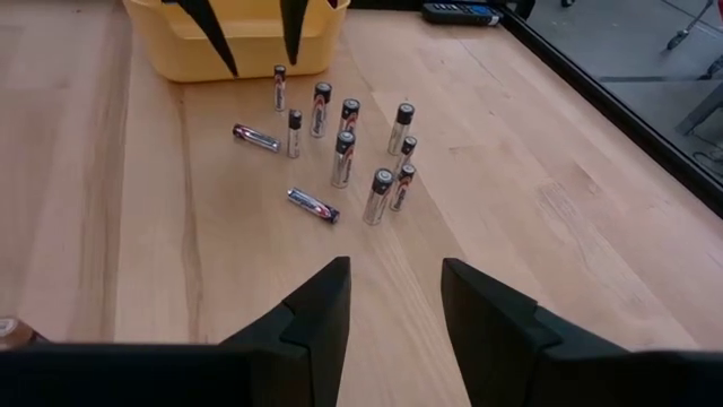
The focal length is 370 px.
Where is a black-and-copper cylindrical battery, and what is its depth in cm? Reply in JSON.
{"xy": [404, 112], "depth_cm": 30.6}
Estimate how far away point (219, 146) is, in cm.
30.8
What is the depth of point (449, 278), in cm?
9.8
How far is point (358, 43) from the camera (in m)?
0.467
